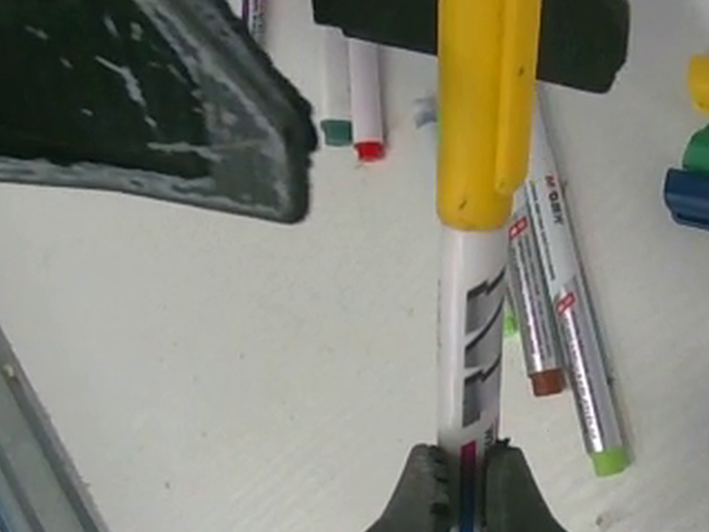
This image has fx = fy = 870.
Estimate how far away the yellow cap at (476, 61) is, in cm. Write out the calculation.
Real size ≈ 1.2 cm
Opposite edges: (439, 61), (535, 63)
Apparent size = √((535 - 439)² + (63 - 61)²) = 96 px
Depth = focal length × real size / apparent size = 870 × 1.2 / 96 = 10.9 cm
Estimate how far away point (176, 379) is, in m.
0.339
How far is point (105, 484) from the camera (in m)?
0.358
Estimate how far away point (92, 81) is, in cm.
10.3
